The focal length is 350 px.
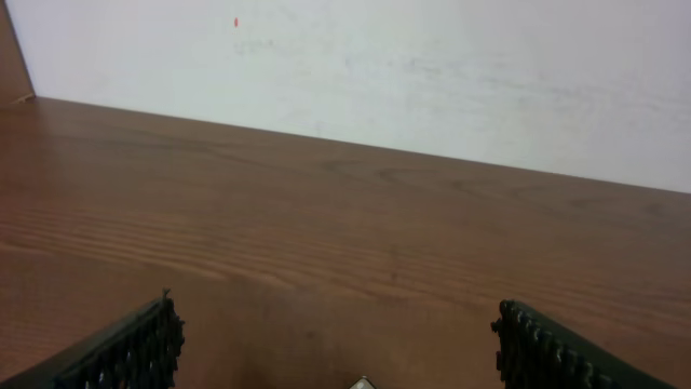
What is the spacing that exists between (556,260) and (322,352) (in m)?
0.304

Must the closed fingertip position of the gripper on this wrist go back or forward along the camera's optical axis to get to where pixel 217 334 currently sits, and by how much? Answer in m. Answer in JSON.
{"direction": "forward", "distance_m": 0.172}

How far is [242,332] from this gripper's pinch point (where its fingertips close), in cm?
20.8

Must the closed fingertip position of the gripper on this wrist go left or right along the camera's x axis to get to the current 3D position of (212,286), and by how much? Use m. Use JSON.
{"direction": "left", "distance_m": 0.118}

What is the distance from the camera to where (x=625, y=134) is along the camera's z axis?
0.607m

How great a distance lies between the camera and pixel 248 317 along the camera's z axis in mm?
285

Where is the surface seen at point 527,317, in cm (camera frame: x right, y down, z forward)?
(4.2, 2.9, 8.3)

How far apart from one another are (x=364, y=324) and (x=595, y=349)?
243 mm

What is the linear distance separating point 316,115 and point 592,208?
46.5cm

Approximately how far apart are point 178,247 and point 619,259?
0.511 metres

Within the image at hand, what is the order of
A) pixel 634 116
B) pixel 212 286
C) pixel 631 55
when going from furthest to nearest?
pixel 634 116, pixel 631 55, pixel 212 286

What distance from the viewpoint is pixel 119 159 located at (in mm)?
460

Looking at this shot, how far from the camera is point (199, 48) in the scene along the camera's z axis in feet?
1.783

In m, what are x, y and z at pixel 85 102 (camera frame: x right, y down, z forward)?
(-0.449, -0.158, 0.593)

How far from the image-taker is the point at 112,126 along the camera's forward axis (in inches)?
21.10

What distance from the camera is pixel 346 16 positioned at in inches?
20.38

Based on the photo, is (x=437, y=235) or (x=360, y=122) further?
(x=360, y=122)

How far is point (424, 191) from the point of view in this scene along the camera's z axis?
508 mm

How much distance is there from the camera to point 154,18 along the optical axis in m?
0.522

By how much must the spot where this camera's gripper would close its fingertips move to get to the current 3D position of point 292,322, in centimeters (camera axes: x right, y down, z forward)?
(-4.5, 7.0, 19.1)

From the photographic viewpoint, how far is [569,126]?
602mm

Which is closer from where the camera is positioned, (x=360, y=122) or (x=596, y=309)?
(x=596, y=309)

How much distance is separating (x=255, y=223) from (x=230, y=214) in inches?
1.26

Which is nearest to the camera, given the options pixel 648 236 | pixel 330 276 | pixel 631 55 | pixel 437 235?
pixel 330 276

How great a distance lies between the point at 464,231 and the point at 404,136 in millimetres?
237

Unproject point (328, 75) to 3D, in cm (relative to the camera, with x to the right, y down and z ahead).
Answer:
(-3.2, -19.2, 56.3)

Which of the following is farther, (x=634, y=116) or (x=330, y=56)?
(x=634, y=116)
